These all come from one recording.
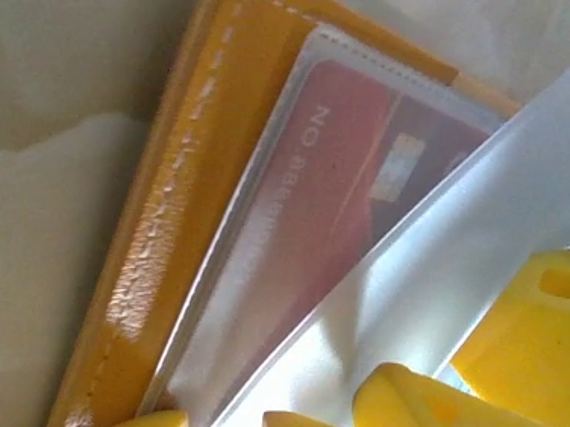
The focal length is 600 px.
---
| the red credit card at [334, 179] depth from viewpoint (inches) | 3.6 |
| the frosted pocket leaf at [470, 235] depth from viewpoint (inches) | 5.1 |
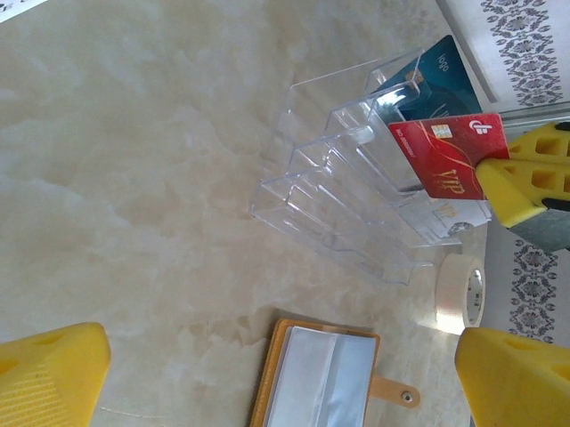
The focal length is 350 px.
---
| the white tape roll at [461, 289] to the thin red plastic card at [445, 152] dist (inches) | 13.5 |
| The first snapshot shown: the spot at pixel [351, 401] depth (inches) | 5.0 |
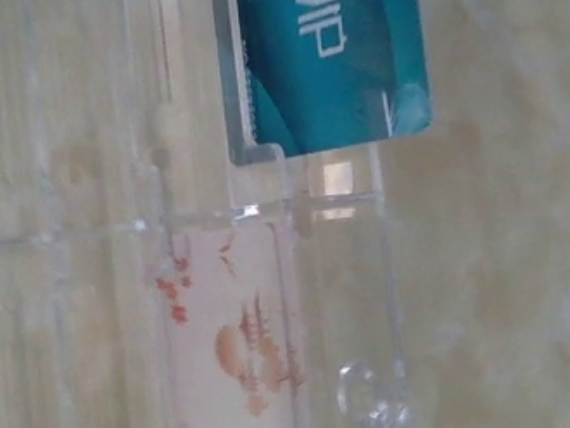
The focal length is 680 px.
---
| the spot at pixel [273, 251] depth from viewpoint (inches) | 5.8 |
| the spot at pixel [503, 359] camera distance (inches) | 10.6 |
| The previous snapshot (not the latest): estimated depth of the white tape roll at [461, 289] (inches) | 18.5 |
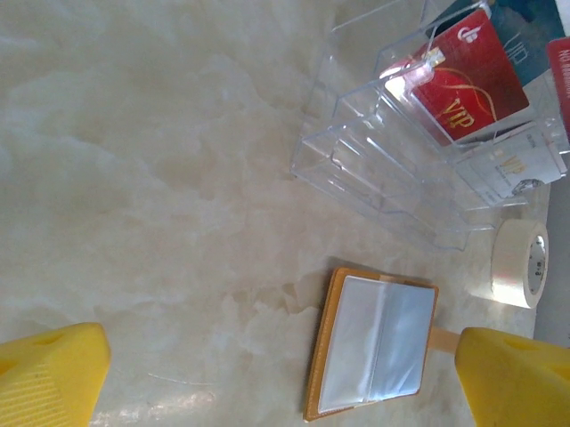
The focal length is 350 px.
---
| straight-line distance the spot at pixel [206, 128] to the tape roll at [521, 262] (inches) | 16.9 |
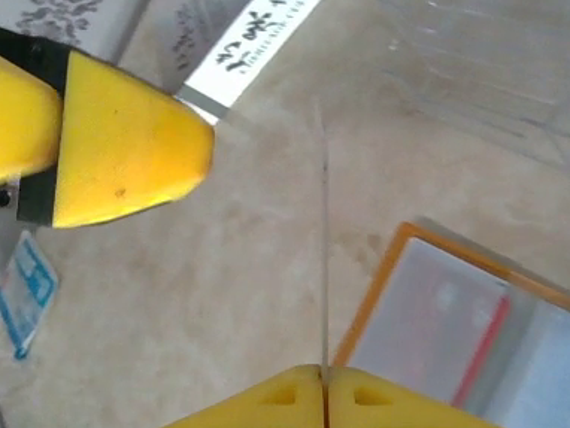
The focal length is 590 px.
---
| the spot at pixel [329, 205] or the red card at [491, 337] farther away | spot at pixel [329, 205] |
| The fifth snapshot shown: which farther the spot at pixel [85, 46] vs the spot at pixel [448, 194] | spot at pixel [85, 46] |
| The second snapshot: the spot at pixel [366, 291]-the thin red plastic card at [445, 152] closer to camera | thin red plastic card at [445, 152] |
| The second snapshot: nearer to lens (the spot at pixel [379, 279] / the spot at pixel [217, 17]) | spot at pixel [217, 17] |
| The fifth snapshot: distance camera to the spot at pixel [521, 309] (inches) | 8.2 |
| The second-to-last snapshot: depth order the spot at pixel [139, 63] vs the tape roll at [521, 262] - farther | tape roll at [521, 262] |
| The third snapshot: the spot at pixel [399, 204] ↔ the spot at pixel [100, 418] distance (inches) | 5.2 |
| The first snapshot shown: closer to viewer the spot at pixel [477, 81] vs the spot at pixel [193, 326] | spot at pixel [193, 326] |
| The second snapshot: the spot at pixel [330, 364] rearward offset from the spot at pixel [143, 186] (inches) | 4.3 |
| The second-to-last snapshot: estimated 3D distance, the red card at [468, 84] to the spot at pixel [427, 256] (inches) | 7.3 |
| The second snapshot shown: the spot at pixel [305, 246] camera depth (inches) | 10.9 |
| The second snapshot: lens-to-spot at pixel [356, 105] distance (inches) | 8.4 |
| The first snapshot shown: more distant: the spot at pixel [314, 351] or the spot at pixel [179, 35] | spot at pixel [314, 351] |
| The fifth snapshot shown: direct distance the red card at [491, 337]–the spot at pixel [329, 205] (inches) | 5.1 |
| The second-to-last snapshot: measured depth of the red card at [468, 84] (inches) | 7.6 |
